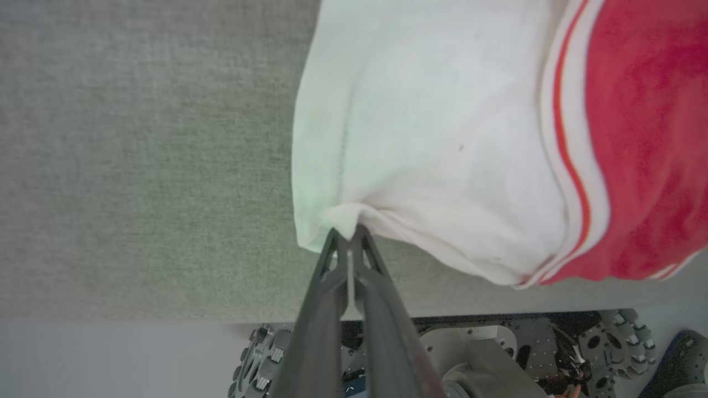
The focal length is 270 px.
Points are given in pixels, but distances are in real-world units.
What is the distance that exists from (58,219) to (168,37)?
9.2cm

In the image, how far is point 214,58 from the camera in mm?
91

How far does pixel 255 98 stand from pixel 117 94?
48mm

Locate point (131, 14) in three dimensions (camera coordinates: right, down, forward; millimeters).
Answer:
(-72, -58, 84)

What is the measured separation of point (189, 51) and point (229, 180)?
46mm

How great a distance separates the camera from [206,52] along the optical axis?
9.0 centimetres

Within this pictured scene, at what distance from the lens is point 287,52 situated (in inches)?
3.67

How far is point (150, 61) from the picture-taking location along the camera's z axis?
0.089 meters

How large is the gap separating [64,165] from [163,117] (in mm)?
47

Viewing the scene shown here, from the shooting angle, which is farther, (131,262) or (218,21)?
(131,262)

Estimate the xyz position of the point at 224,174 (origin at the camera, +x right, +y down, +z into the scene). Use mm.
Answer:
(-50, -7, 105)

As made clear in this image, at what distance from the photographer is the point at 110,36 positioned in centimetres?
8.6

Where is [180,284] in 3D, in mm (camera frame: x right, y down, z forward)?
(-79, 43, 122)

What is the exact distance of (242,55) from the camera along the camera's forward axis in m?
0.092

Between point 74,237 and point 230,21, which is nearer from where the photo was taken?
point 230,21

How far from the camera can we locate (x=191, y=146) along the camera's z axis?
0.328 ft

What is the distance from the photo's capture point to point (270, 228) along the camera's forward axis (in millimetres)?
114

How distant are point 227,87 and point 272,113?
18 millimetres

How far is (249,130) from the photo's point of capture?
0.101 meters

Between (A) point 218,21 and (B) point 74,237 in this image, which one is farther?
(B) point 74,237

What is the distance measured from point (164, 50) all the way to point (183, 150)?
0.112 ft
